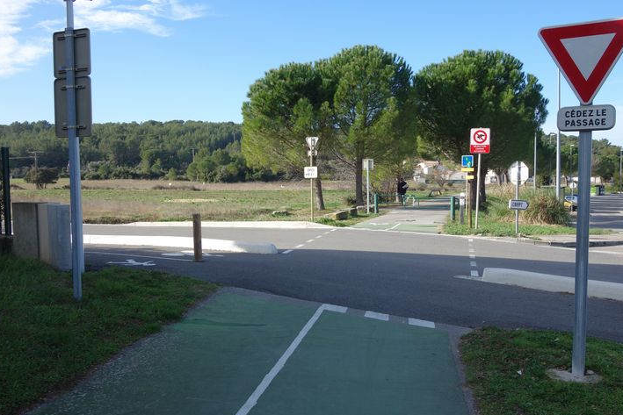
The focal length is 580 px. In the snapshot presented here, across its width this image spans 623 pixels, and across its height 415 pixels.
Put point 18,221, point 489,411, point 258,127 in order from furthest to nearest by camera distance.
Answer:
point 258,127
point 18,221
point 489,411

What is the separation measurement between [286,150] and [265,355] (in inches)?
1086

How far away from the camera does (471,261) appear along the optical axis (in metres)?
13.2

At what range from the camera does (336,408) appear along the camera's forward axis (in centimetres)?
457

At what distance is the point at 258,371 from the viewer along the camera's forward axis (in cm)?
542

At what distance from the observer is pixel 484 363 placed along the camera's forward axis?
5.70 m

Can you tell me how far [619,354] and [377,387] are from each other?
2.51 metres

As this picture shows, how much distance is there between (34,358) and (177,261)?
270 inches

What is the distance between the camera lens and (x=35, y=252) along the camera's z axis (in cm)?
960

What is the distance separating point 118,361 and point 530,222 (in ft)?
68.1

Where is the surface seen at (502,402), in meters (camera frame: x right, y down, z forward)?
(1.53, 1.57, 4.66)

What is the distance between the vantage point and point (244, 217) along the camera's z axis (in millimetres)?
26216

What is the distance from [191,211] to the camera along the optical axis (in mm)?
30271

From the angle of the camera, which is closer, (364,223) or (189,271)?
(189,271)

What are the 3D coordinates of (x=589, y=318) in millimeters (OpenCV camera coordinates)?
(3784, 1521, 7890)

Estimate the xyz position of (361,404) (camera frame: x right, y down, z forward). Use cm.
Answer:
(41, 159, 468)

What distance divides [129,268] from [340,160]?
26170mm

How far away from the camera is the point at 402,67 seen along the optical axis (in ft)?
111

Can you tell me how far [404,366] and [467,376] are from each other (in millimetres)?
633

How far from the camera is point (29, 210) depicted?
31.4 ft

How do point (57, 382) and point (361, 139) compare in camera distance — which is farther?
point (361, 139)

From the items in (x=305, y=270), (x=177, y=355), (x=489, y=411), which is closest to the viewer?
(x=489, y=411)

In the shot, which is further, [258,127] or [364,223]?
[258,127]
